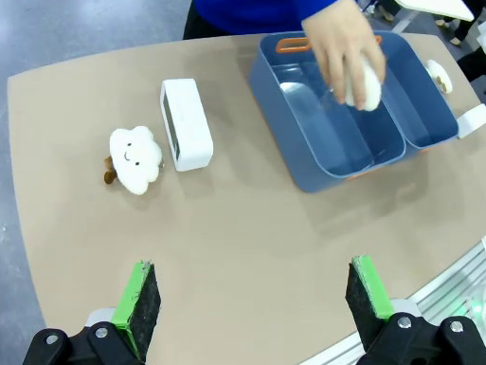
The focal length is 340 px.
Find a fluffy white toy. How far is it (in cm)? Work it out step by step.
Location: (136, 161)
Opposite edges: (111, 156), (162, 163)
Span in the image = sqrt((162 - 111)**2 + (163 - 156)**2) = 51 px
Real span ~ 7.4 cm
Depth = focal length * real span / span in the image = 340 * 7.4 / 51 = 49.3 cm
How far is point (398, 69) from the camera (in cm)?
74.9
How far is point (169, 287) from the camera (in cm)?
44.7
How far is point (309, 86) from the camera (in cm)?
65.9
